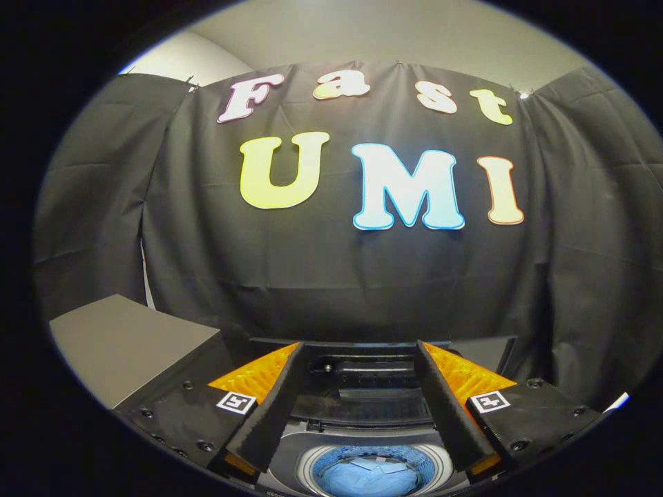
(1) The spot at pixel 306,110 — depth? Roughly is fine.
Solution: around 74 cm
(2) The spot at pixel 215,217 — depth? Roughly is fine.
Solution: around 73 cm
(3) Could you check if the spot at pixel 360,195 is closer to the camera than 100 cm?
Solution: yes
(4) Estimate depth: the spot at pixel 516,241. Roughly is fine.
Solution: around 60 cm
(5) What's the range from the camera to the spot at pixel 419,242? Roughly is fine.
Solution: around 63 cm
(6) What depth would a depth sensor at the camera report for the spot at pixel 352,313? Roughly is fine.
Solution: around 66 cm
(7) How long would a straight line from the spot at pixel 516,241 to the spot at pixel 397,267 be? Roughly is fine.
Solution: around 46 cm
